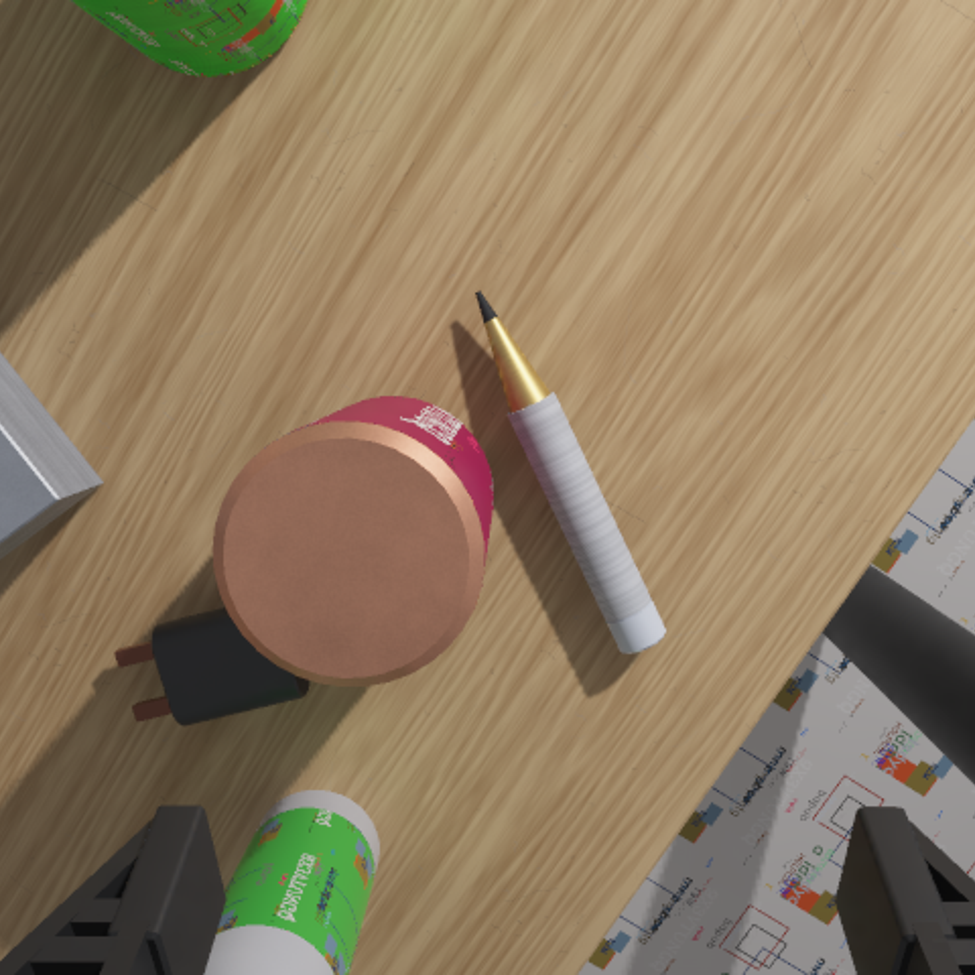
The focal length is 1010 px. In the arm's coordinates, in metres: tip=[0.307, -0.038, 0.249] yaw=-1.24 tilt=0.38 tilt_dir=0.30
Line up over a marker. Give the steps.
Marker: pixel (573, 494)
Spot straight below the gripper: (522, 504)
Offset right in the image ~ 0.018 m
Offset up in the image ~ 0.006 m
Image right, in the arm's axes = (cos(yaw), sin(yaw)) = (cos(-1.24), sin(-1.24)) = (0.325, -0.946)
Image up, in the arm's axes = (-sin(yaw), cos(yaw)) = (0.946, 0.325)
Move = offset right * image right + offset up * image up = 0.018 * (0.325, -0.946) + 0.006 * (0.946, 0.325) = (0.012, -0.015) m
Goal = tip + move = (0.307, -0.038) + (0.012, -0.015) = (0.319, -0.053) m
Length of the move = sqrt(0.012**2 + (-0.015)**2) = 0.019 m
Lined up before the move (within 0.02 m)? 0.019 < 0.02, so yes
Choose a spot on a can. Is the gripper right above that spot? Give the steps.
Can: pixel (358, 541)
Spot straight below the gripper: (522, 504)
Offset right in the image ~ -0.045 m
Offset up in the image ~ 0.009 m (as if seen from straight overhead; perspective puts the point's pixel below the landing spot)
Image right, in the arm's axes = (cos(yaw), sin(yaw)) = (cos(-1.24), sin(-1.24)) = (0.325, -0.946)
Image up, in the arm's axes = (-sin(yaw), cos(yaw)) = (0.946, 0.325)
Move = offset right * image right + offset up * image up = -0.045 * (0.325, -0.946) + 0.009 * (0.946, 0.325) = (-0.006, 0.045) m
Goal = tip + move = (0.307, -0.038) + (-0.006, 0.045) = (0.301, 0.007) m
Length of the move = sqrt((-0.006)**2 + 0.045**2) = 0.045 m
Lined up (within 0.02 m)? 0.045 >= 0.02, so no
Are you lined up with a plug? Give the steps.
Plug: pixel (208, 671)
Spot straight below the gripper: (522, 504)
Offset right in the image ~ -0.115 m
Offset up in the image ~ -0.059 m
Image right, in the arm's axes = (cos(yaw), sin(yaw)) = (cos(-1.24), sin(-1.24)) = (0.325, -0.946)
Image up, in the arm's axes = (-sin(yaw), cos(yaw)) = (0.946, 0.325)
Move = offset right * image right + offset up * image up = -0.115 * (0.325, -0.946) + (-0.059) * (0.946, 0.325) = (-0.093, 0.090) m
Goal = tip + move = (0.307, -0.038) + (-0.093, 0.090) = (0.214, 0.052) m
Length of the move = sqrt((-0.093)**2 + 0.090**2) = 0.129 m
Lined up (within 0.02 m)? 0.129 >= 0.02, so no
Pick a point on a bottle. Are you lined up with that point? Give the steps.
Bottle: pixel (299, 890)
Spot straight below the gripper: (522, 504)
Offset right in the image ~ -0.073 m
Offset up in the image ~ -0.115 m
Image right, in the arm's axes = (cos(yaw), sin(yaw)) = (cos(-1.24), sin(-1.24)) = (0.325, -0.946)
Image up, in the arm's axes = (-sin(yaw), cos(yaw)) = (0.946, 0.325)
Move = offset right * image right + offset up * image up = -0.073 * (0.325, -0.946) + (-0.115) * (0.946, 0.325) = (-0.133, 0.032) m
Goal = tip + move = (0.307, -0.038) + (-0.133, 0.032) = (0.174, -0.006) m
Length of the move = sqrt((-0.133)**2 + 0.032**2) = 0.137 m
Lined up (within 0.02 m)? 0.137 >= 0.02, so no
